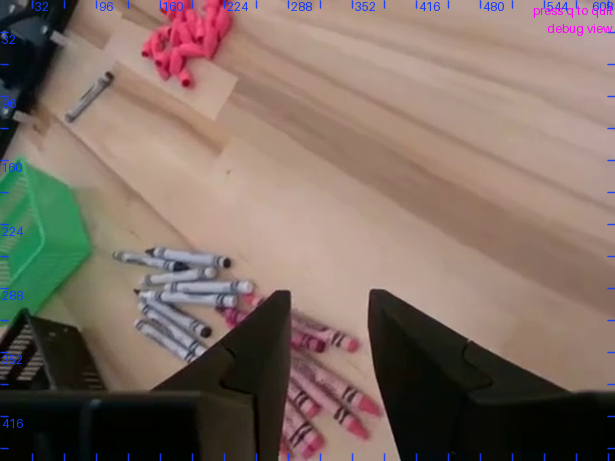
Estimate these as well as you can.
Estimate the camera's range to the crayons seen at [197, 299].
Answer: 31.2 centimetres from the camera.
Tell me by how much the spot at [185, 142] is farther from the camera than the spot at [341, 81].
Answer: Just about 6.6 centimetres.
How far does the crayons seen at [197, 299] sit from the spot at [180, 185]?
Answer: Somewhere around 10.4 centimetres.
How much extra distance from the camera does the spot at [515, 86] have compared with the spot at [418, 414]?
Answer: By about 16.3 centimetres.
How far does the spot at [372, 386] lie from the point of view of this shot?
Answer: I'd estimate 24.6 centimetres.
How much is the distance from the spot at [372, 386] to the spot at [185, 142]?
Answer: Around 25.0 centimetres, point to point.
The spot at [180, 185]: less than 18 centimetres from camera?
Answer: No
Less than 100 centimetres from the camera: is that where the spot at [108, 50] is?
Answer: Yes
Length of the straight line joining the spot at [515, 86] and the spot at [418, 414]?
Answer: 22.2 centimetres or so.
